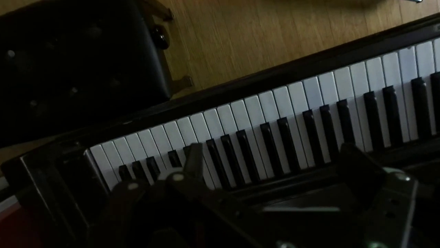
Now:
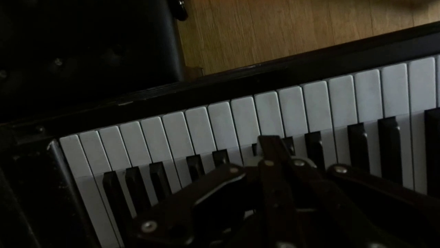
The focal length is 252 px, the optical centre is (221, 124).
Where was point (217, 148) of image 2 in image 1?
[185, 145]
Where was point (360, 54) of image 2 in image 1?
[263, 82]
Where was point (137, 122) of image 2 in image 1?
[136, 133]
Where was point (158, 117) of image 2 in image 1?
[148, 129]
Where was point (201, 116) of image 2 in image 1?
[173, 127]
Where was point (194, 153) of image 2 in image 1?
[172, 149]
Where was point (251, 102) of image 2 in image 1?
[201, 116]
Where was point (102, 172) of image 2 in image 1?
[118, 166]
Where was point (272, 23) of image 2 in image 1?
[246, 33]
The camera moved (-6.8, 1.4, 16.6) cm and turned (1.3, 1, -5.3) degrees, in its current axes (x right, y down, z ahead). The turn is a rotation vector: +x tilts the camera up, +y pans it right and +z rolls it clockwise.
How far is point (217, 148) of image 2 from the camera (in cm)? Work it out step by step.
Match in image 1: (185, 145)
Lens distortion: small
Corrected for the turn = (185, 145) rotated by (-1.3, -1, 5.3) degrees = (178, 147)
Shift in x = 178 - 217 = -39 px
Pixels from centre = 178 - 221 = -43 px
Depth = (focal length × move right - pixels from centre × move ahead) / shift = (252 × (-6.8) - (-43) × 16.6) / (-39) = (-1713.6 - (-713.8)) / (-39) = -999.8 / (-39) = 25.6 cm
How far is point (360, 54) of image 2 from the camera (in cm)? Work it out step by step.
Match in image 1: (263, 82)
Lens distortion: small
Corrected for the turn = (263, 82) rotated by (-1.3, -1, 5.3) degrees = (262, 92)
Shift in x = 262 - 360 = -98 px
Pixels from centre = 262 - 221 = 41 px
Depth = (focal length × move right - pixels from centre × move ahead) / shift = (252 × (-6.8) - 41 × 16.6) / (-98) = (-1713.6 - 680.6) / (-98) = -2394.2 / (-98) = 24.4 cm
